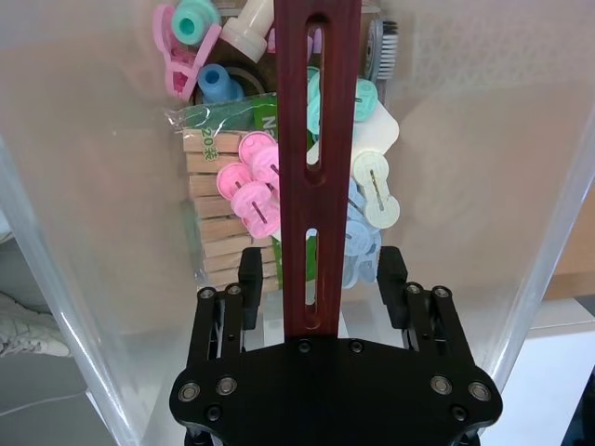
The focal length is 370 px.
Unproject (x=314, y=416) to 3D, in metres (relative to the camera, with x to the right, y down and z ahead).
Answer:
(0.005, 0.054, 0.102)

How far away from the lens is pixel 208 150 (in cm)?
23.0

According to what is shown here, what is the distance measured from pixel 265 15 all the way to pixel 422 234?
0.692 ft

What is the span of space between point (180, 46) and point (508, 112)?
0.764 ft

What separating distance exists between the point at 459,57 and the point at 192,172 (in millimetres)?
196

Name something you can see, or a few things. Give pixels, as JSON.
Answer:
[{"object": "handle", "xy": [313, 112]}]

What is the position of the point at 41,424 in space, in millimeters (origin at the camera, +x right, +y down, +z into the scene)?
(-878, 694, 1250)

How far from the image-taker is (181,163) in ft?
0.840

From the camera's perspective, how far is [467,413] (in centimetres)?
10.3

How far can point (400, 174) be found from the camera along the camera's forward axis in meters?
0.286

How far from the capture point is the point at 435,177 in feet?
0.950

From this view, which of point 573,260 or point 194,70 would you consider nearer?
point 194,70

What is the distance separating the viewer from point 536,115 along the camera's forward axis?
0.271 meters

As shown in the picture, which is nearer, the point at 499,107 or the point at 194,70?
the point at 194,70

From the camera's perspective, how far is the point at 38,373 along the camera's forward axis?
111.4 cm

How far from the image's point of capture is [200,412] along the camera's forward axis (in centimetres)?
10.4

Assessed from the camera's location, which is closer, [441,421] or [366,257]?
[441,421]

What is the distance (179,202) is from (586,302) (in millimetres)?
412
